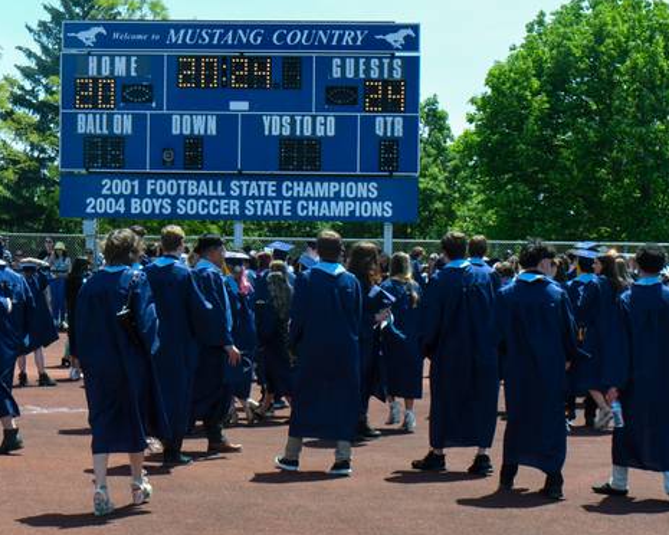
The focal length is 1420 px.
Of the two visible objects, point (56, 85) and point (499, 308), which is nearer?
point (499, 308)

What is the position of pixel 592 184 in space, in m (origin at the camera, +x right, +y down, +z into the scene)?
(9.37, -3.02, 51.93)

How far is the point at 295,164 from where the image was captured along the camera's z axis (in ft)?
99.7

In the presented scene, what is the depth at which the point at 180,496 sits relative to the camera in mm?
9878

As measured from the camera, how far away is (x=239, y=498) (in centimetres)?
985

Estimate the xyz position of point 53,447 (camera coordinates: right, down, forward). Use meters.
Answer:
(-2.47, 1.59, 12.45)

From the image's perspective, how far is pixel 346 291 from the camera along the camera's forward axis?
11452 millimetres

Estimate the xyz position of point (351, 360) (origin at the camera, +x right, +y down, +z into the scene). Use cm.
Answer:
(14, 74, 1131)

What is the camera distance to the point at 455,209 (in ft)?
253

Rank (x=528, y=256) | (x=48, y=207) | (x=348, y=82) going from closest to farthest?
(x=528, y=256)
(x=348, y=82)
(x=48, y=207)

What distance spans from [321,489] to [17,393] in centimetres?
832

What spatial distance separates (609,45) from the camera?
172 feet

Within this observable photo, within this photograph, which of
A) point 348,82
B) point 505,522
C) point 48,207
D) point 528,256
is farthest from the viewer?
point 48,207

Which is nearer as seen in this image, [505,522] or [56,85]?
[505,522]

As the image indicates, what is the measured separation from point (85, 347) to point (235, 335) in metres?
5.41

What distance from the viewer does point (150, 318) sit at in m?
9.65

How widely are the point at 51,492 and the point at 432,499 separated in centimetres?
268

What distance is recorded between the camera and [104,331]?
31.0 ft

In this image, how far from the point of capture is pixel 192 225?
55983 millimetres

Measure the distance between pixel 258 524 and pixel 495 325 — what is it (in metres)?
3.66

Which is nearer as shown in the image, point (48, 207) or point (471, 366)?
point (471, 366)

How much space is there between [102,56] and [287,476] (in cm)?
2120

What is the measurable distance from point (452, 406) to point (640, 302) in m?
1.84
